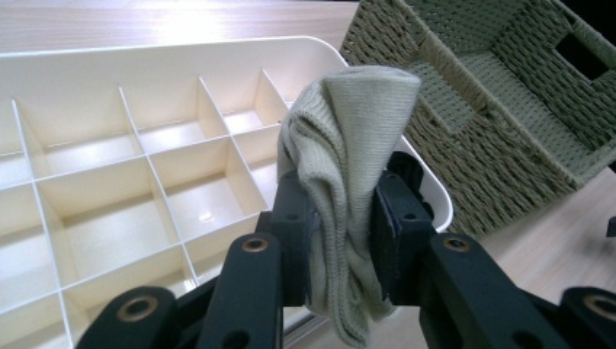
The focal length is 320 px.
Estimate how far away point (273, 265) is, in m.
0.063
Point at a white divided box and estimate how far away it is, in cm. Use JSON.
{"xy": [116, 163], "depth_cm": 18.8}
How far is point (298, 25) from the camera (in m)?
0.427
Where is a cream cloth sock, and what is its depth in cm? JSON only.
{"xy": [345, 121], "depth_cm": 8.9}
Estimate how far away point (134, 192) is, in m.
0.222
